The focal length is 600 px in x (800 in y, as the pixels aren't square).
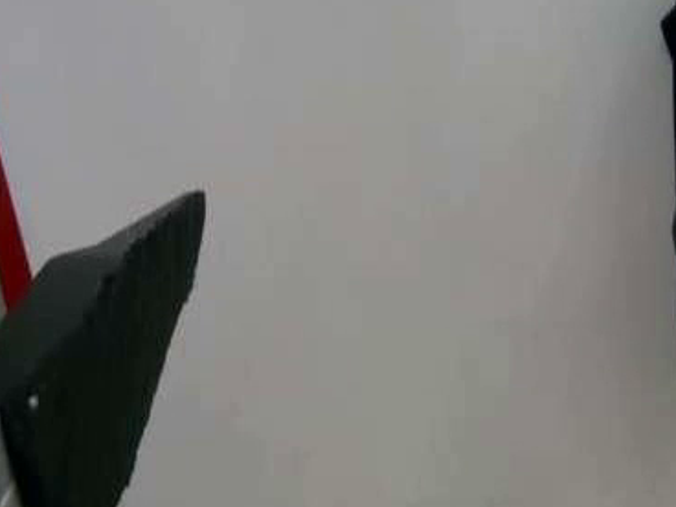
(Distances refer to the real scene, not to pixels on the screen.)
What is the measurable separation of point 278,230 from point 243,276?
0.169 ft

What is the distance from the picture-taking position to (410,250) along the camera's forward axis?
549 millimetres

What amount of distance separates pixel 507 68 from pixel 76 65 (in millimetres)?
391

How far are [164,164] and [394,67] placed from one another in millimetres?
227

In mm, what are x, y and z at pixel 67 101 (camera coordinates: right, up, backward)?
(-251, 106, -573)

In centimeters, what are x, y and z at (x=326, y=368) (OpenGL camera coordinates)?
(-0.9, -8.5, -59.6)

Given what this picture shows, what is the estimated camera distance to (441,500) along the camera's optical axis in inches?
24.10

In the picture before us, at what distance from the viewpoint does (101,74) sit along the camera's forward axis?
1.838 feet

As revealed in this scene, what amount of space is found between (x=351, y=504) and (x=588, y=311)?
284mm

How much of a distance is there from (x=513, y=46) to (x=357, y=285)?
21.6 cm

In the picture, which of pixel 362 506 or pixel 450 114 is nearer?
pixel 450 114

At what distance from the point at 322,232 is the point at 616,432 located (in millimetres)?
317

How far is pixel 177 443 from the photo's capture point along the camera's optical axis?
65.1cm

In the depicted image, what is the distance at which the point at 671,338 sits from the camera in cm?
52.6

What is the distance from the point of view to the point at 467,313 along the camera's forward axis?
0.555m

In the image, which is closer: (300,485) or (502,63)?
(502,63)

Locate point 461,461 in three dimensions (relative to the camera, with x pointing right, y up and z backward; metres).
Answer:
(0.126, -0.157, -0.597)

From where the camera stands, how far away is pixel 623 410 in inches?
21.74

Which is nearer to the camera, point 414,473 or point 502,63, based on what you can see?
point 502,63

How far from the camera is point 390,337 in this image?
575 millimetres

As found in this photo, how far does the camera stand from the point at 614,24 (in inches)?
18.42
